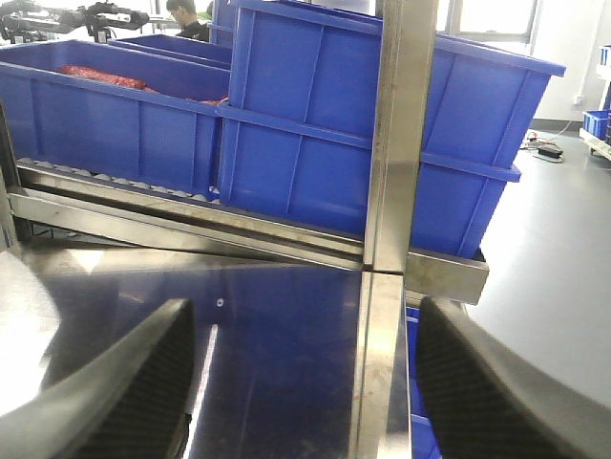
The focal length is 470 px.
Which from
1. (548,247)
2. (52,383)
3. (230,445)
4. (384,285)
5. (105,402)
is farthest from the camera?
(548,247)

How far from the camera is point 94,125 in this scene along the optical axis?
0.858 meters

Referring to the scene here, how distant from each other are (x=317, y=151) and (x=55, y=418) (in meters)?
0.670

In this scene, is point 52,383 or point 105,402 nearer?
point 105,402

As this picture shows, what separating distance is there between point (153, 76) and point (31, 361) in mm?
657

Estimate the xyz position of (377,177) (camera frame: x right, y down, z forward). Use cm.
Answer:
(9.9, -5.2, 66.0)

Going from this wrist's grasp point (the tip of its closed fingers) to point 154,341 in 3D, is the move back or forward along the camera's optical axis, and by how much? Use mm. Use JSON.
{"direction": "back", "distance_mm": 38}

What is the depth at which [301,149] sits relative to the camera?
2.396 feet

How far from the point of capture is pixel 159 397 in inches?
3.04

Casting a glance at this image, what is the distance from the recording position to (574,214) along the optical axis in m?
3.414

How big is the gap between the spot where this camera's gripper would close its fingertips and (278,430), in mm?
363

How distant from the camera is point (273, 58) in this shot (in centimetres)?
67.4

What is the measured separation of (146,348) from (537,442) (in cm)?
6.3

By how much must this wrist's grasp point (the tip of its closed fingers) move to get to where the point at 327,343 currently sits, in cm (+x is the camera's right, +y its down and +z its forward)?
(2.5, 12.3, 44.3)

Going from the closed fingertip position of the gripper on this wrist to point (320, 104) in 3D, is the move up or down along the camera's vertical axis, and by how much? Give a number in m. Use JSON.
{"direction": "up", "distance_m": 0.191}

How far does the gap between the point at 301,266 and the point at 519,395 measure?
666 millimetres

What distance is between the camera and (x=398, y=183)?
647 millimetres

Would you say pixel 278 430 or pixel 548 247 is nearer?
pixel 278 430

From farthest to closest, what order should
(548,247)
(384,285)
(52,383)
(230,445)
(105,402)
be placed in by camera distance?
(548,247) > (384,285) > (52,383) > (230,445) > (105,402)

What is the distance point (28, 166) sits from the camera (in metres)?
0.811

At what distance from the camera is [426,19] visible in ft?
1.860

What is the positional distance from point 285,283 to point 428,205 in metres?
0.251

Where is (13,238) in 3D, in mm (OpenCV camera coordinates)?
(-490, 40, 798)

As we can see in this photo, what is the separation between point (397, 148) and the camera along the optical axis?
0.623 meters

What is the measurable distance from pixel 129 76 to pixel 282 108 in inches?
25.85

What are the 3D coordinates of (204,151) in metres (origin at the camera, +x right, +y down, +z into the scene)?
(-0.172, -0.107, 0.799)

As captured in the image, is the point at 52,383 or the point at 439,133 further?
the point at 439,133
